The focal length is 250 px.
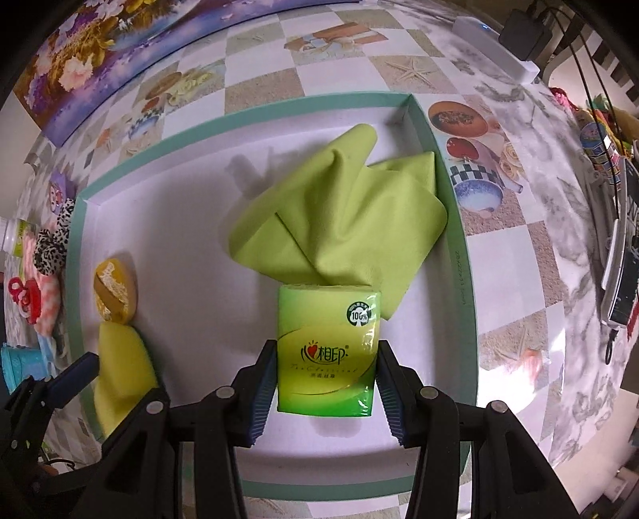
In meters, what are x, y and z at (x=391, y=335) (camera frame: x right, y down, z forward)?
(0.037, 0.030, 0.128)

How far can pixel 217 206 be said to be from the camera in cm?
14.3

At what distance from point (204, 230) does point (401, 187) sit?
0.395ft

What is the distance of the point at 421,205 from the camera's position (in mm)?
117

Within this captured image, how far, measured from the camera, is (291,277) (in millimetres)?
134

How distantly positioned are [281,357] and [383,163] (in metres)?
0.117

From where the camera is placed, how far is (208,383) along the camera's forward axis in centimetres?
13.4

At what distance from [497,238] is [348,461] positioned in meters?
0.172

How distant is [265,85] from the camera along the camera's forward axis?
152mm

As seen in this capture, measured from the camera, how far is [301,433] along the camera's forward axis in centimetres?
12.7

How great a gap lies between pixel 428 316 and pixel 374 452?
91mm

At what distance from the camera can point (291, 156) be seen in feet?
0.464

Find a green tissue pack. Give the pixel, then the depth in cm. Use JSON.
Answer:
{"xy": [328, 351], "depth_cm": 10.4}

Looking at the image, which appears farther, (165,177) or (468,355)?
(165,177)

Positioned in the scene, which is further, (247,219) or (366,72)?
(366,72)

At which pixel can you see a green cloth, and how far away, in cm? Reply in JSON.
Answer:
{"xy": [340, 215], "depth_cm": 10.6}

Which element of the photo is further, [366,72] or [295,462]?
[366,72]

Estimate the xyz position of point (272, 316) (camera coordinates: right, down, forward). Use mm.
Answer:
(-29, 20, 134)

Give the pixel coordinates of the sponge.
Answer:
[119,371]

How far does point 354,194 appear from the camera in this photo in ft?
0.358
